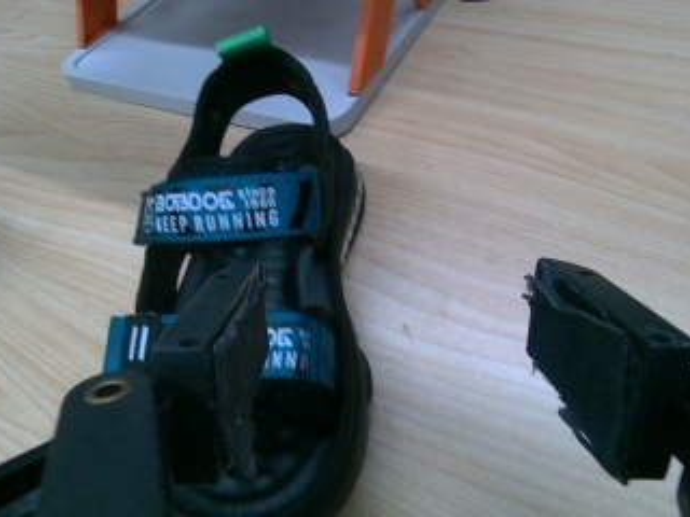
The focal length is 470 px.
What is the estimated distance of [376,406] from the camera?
7.17 inches

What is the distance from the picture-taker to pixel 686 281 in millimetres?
192

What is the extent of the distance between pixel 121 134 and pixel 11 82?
0.14m

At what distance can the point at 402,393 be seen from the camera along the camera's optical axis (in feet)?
0.60

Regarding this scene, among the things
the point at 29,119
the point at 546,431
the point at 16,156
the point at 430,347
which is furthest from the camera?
the point at 29,119

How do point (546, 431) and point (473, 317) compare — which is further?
point (473, 317)

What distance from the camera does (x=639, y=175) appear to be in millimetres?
229

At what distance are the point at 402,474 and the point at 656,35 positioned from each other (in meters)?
0.31

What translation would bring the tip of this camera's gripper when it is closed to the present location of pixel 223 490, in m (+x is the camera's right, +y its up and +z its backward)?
(-0.048, -0.061, -0.025)

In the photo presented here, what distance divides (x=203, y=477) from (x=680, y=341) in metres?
0.07

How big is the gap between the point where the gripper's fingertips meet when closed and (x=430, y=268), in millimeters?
107

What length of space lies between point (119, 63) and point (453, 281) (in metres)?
0.30

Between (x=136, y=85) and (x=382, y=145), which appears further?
(x=136, y=85)

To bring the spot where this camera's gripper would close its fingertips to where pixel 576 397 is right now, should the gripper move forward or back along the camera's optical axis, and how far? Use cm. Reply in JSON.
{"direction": "back", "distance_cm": 2.8}

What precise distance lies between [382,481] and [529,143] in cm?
18.9

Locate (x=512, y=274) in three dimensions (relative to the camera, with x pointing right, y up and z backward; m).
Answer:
(0.075, -0.007, -0.207)

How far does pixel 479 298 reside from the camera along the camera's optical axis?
20.3 cm

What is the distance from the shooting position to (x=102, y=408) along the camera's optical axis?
0.06 meters

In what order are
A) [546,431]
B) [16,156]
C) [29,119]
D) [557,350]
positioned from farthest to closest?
[29,119] > [16,156] > [546,431] > [557,350]

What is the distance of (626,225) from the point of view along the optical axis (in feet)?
0.70

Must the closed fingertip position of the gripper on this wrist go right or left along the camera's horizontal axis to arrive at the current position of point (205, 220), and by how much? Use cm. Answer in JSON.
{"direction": "left", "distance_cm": 5.3}

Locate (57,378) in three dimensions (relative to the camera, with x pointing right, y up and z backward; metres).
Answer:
(-0.128, -0.053, -0.211)

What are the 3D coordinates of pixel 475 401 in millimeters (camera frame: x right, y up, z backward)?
(50, -55, -177)

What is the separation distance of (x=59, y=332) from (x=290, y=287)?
0.12 meters

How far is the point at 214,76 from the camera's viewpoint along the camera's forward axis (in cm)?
18.5

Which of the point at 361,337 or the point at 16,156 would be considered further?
the point at 16,156

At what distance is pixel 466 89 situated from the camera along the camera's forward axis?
0.29 meters
